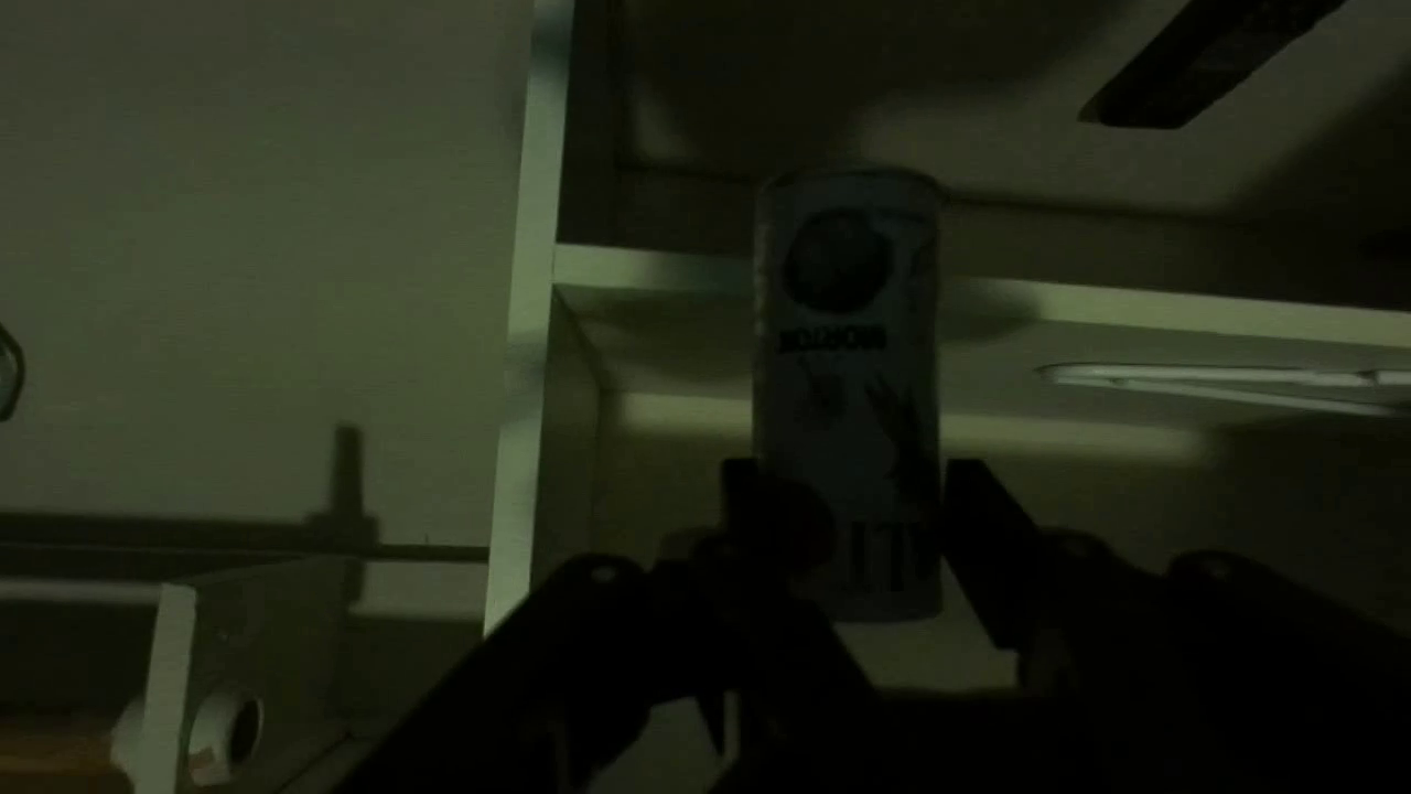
The depth of the canister is sixteen centimetres.
The physical width of the canister comes out to four centimetres.
The maximum extent of the canister is roughly nine centimetres.
